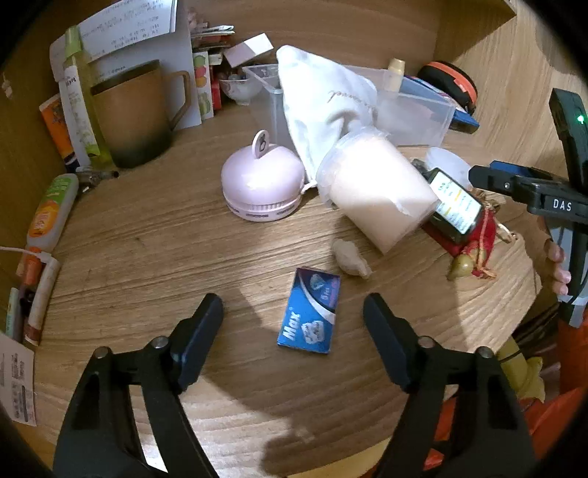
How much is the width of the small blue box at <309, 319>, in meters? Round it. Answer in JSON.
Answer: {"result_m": 0.03}
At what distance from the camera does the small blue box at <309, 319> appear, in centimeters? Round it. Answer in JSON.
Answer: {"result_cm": 13}
